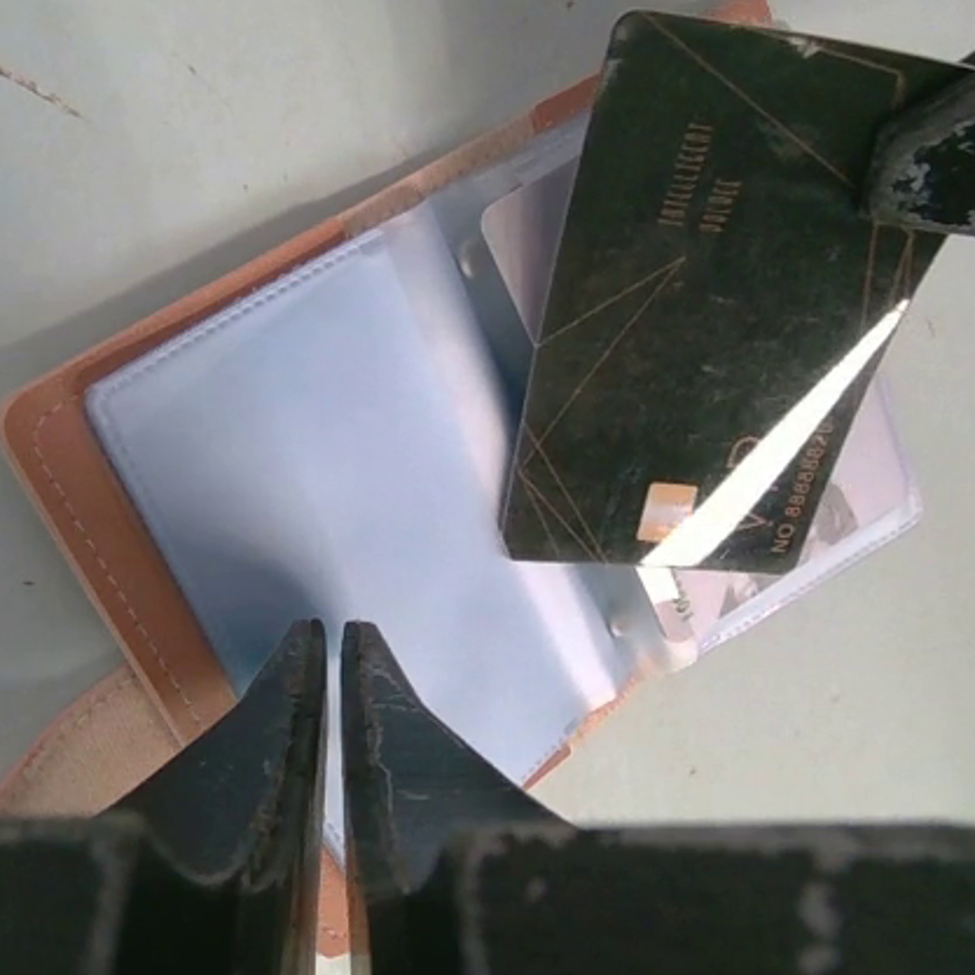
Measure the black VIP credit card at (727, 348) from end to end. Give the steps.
Physical size ~ 8.1 cm
Opposite edges: (684, 567), (790, 35)
Size in the image = sqrt((790 - 684)**2 + (567 - 35)**2) = 542 px
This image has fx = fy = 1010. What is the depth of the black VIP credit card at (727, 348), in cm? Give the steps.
Distance from the camera = focal length * physical size / size in the image = 1010 * 8.1 / 542 = 15.1 cm
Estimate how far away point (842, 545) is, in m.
0.215
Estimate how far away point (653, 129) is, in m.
0.135
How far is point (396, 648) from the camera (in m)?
0.164
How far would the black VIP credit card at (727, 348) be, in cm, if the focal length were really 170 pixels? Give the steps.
Distance from the camera = focal length * physical size / size in the image = 170 * 8.1 / 542 = 2.5 cm
